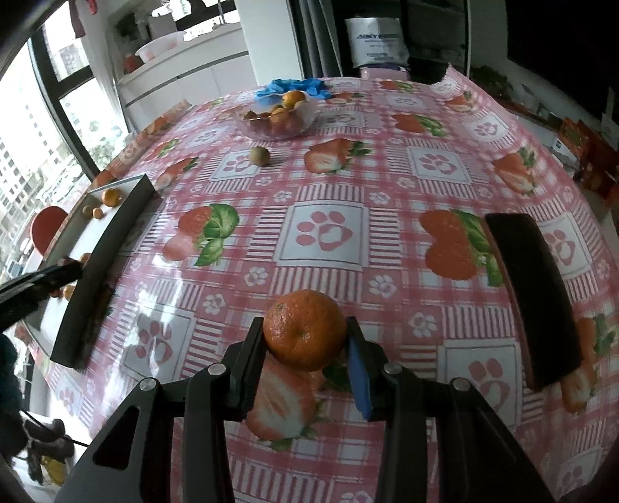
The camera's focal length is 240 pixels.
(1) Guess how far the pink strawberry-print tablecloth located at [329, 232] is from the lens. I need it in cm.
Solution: About 19.6 cm
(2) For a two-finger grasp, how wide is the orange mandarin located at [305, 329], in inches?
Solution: About 1.5 in
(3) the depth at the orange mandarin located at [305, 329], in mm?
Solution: About 96 mm
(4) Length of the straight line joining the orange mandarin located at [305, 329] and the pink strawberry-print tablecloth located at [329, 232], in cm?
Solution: About 11.6 cm
